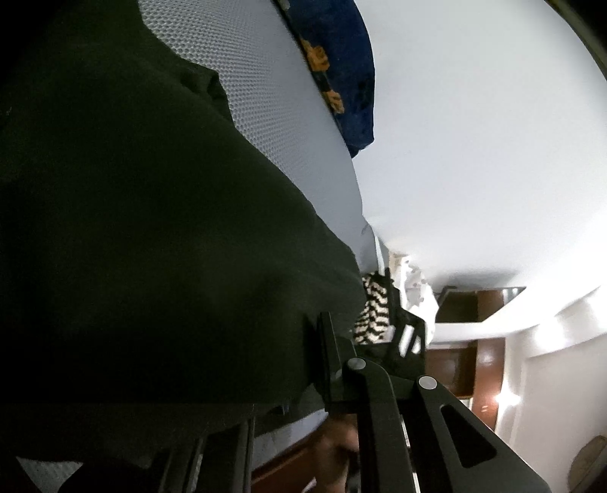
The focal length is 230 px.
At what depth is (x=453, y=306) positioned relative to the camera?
1.592 metres

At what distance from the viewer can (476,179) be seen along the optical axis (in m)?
0.533

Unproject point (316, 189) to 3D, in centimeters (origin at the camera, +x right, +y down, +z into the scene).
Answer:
(1.9, -10.2, 34.4)

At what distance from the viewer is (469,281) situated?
1090 mm

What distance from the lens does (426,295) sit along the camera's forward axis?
3.700ft

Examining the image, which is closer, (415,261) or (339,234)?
(339,234)

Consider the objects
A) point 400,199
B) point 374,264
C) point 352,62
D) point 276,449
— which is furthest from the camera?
point 374,264

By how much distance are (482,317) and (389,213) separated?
1570 millimetres

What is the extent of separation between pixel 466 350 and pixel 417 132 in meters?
3.758

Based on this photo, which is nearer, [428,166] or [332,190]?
[332,190]

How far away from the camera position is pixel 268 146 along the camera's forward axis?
0.224 metres

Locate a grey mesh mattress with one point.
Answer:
[266, 95]

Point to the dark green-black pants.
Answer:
(144, 235)

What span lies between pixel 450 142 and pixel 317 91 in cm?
37.3

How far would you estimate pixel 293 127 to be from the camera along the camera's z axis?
0.272 m

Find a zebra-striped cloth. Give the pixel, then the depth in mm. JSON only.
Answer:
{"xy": [374, 311], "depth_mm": 780}

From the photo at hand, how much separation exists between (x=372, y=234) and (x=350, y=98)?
576 mm

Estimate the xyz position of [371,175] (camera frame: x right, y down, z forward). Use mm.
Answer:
(203, -243, 655)

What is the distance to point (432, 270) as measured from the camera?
1.092 metres

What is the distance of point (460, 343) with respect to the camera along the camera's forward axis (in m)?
3.004
